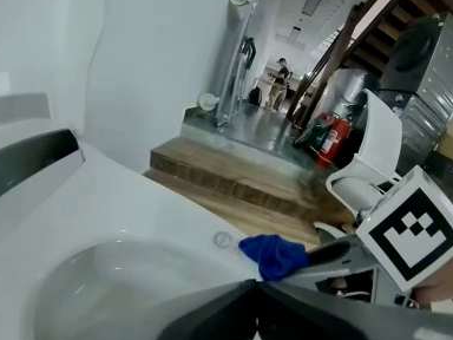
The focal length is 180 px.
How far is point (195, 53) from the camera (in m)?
0.88
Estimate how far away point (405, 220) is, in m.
0.11
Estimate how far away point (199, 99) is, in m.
1.26
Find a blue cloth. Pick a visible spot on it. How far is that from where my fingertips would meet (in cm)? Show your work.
Where the fingertips would meet: at (261, 274), depth ~ 11.0 cm
Blue cloth: at (277, 256), depth ~ 19.9 cm
Forward = object depth - fingertip depth = 19.9 - 11.0 = 8.9 cm
Right of the fingertips ~ 2.5 cm
Down from the fingertips ~ 2.1 cm
Straight-line distance = sqrt(forward**2 + right**2 + down**2) = sqrt(8.9**2 + 2.5**2 + 2.1**2) = 9.5 cm
